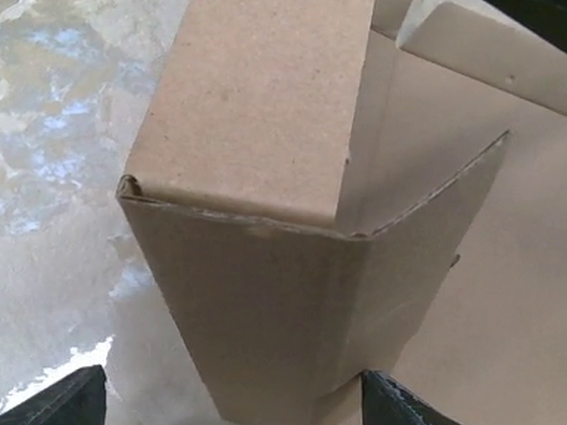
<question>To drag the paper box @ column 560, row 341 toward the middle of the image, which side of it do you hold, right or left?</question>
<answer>left</answer>
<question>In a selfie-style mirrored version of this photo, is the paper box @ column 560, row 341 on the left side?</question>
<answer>yes</answer>
